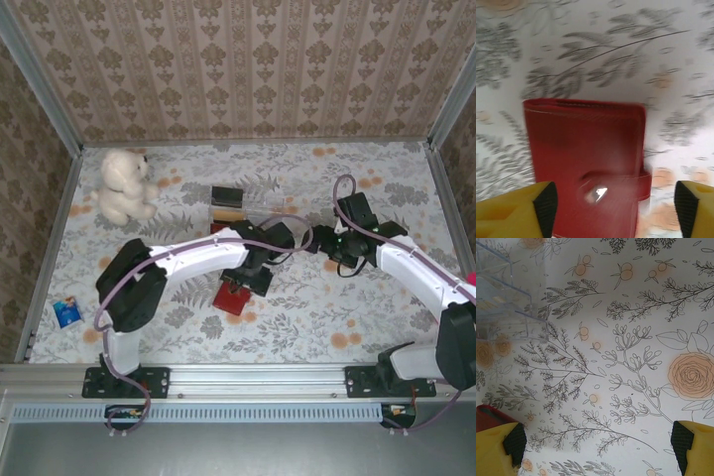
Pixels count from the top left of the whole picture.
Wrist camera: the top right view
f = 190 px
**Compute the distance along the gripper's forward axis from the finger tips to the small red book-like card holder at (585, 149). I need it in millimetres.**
28 millimeters.

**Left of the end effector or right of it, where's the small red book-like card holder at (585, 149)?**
Left.

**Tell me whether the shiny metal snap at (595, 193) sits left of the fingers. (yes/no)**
Yes.

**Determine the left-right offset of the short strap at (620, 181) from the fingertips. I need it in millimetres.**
3 millimeters right.

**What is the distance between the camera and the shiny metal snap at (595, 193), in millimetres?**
127 millimeters.

